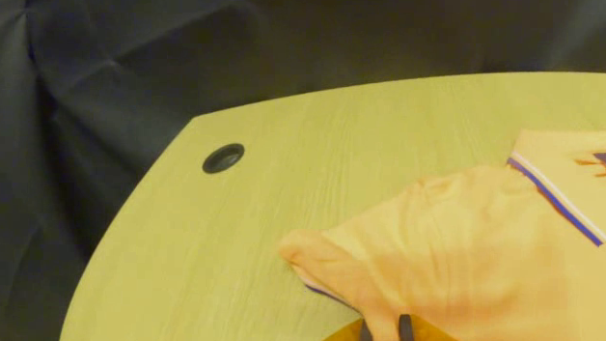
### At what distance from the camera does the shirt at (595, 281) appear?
106mm

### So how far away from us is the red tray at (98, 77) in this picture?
Can't see any red tray

